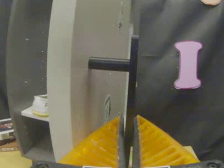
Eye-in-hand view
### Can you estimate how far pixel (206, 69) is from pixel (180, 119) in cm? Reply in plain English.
distance from pixel (180, 119) to pixel (206, 69) is roughly 31.2cm

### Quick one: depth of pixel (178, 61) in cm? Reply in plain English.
Pixel (178, 61) sits 78.2cm from the camera.

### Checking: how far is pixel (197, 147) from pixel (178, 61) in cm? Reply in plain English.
The real-world distance between pixel (197, 147) and pixel (178, 61) is approximately 56.0cm.

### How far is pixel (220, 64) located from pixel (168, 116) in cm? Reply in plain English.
The vector from pixel (220, 64) to pixel (168, 116) has a length of 38.9cm.

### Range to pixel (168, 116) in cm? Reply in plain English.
From the viewpoint of this photo, pixel (168, 116) is 83.2cm away.

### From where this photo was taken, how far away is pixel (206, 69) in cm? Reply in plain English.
Pixel (206, 69) is at a depth of 76.2cm.

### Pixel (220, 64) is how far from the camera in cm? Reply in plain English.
The camera sees pixel (220, 64) at a depth of 74.4cm.

